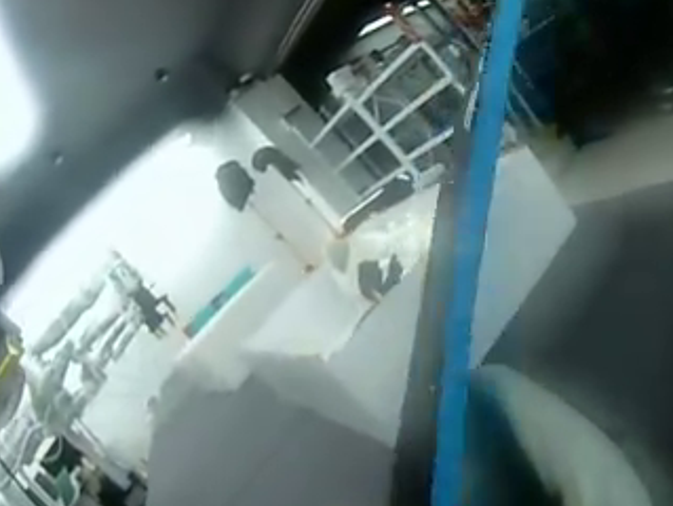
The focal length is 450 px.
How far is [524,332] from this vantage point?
0.33 meters

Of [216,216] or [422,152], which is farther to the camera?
[216,216]

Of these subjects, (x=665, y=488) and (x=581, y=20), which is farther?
(x=581, y=20)

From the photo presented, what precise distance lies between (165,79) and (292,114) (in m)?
1.61

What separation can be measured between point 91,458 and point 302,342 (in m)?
3.43

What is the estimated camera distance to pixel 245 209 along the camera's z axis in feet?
15.76

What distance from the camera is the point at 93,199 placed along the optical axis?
4.29 metres

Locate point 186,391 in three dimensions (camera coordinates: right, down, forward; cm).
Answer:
(-60.5, 51.2, 163.0)

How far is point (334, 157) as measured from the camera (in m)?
5.32

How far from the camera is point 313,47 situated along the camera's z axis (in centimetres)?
521.1

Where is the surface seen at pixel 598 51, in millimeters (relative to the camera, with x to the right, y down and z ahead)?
(2394, -2152, 3535)

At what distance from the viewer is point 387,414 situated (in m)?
0.30

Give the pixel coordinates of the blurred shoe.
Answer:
[589,481]

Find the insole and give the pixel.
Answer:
(452, 268)

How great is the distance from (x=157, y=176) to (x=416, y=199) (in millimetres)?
4572

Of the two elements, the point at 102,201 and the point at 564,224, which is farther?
the point at 102,201

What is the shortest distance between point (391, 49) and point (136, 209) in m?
3.12

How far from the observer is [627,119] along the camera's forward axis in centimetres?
297.1

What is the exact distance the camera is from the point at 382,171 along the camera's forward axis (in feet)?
17.35
